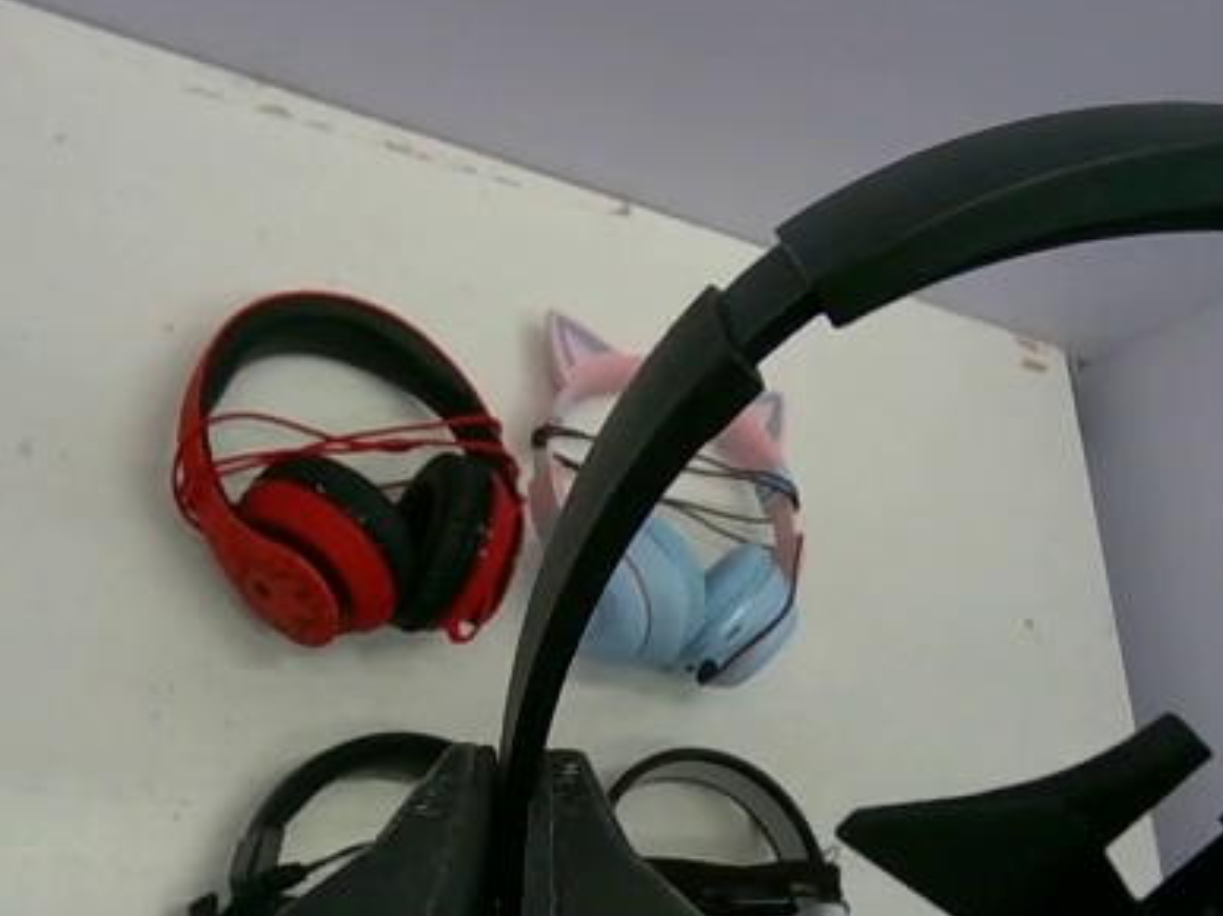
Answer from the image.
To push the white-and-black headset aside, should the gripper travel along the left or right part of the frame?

Right.

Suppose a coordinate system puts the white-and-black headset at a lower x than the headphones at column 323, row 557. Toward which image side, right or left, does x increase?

Left.

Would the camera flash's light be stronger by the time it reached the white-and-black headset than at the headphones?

Yes.

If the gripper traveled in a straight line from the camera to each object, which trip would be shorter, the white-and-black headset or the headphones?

The white-and-black headset.

